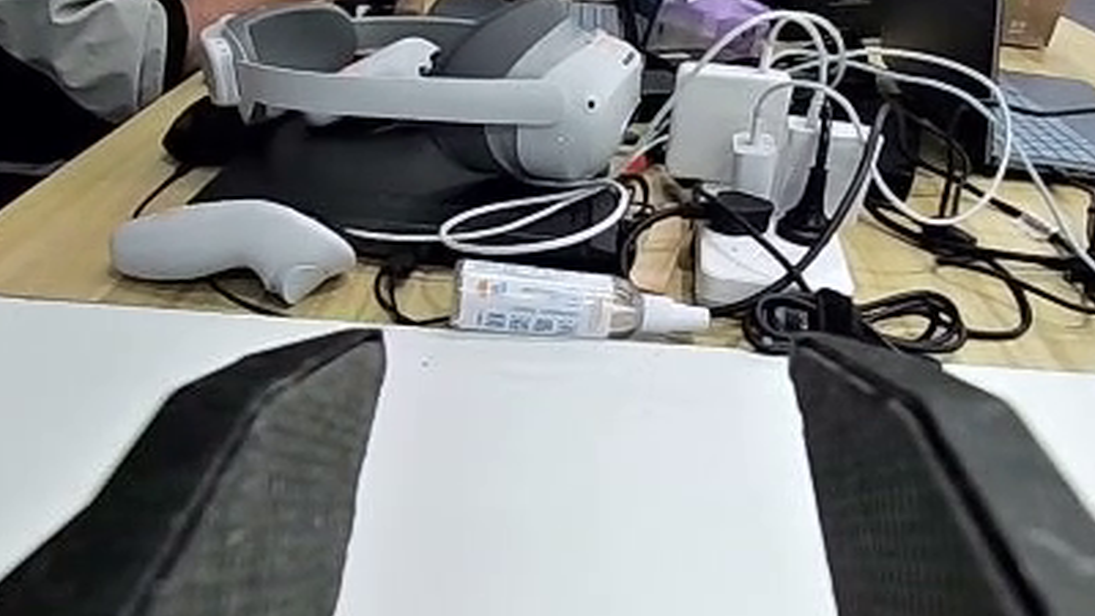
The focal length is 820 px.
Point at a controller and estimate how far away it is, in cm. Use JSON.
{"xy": [190, 242], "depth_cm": 45.1}
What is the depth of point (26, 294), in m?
0.456
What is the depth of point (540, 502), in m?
0.349
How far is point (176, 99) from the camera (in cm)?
72.9
